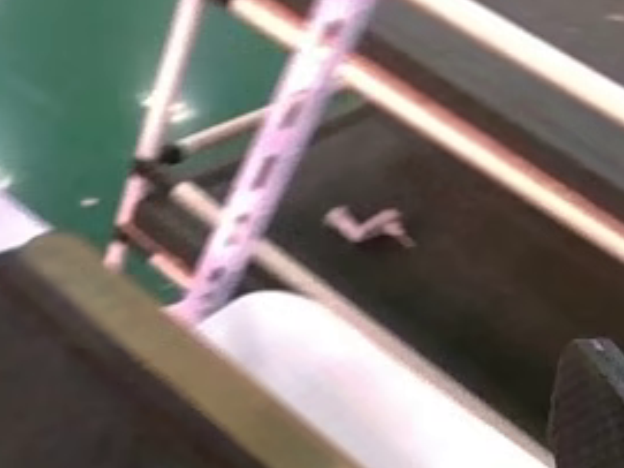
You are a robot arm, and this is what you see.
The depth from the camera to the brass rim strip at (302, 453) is 1.7 feet.
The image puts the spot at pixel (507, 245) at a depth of 5.3 feet.
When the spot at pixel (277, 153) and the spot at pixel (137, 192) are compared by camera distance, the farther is the spot at pixel (137, 192).
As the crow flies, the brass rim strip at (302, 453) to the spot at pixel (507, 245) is 3.7 feet.
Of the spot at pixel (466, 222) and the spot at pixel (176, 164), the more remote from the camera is the spot at pixel (466, 222).
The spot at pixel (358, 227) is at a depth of 4.9 feet.
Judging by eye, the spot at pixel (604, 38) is 4.6 feet from the camera.
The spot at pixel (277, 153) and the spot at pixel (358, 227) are 2.8 feet apart.
